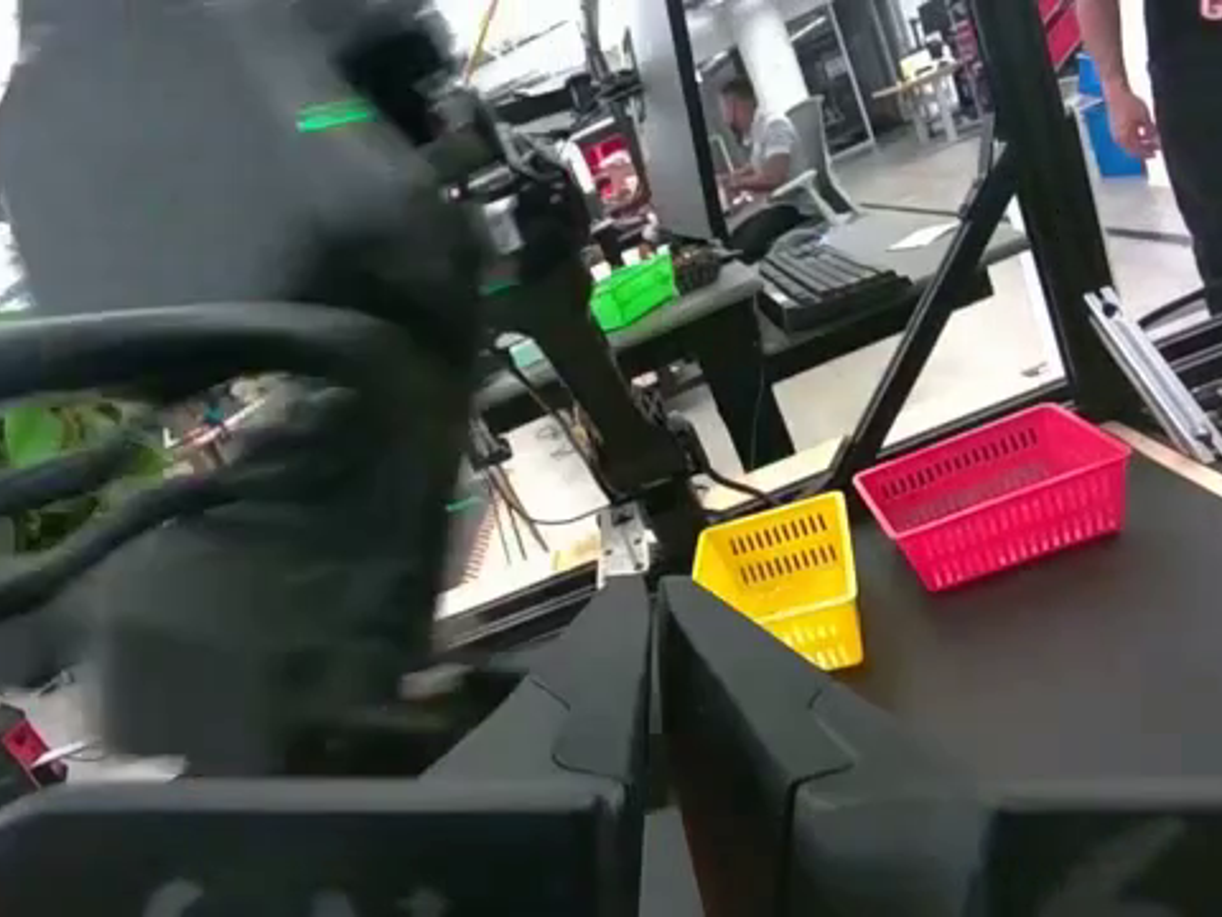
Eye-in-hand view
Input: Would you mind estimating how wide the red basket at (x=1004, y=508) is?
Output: The real-world width of the red basket at (x=1004, y=508) is close to 17.0 cm.
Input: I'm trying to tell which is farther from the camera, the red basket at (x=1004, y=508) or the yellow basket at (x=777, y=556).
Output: Between the red basket at (x=1004, y=508) and the yellow basket at (x=777, y=556), the greater distance from the camera belongs to the yellow basket.
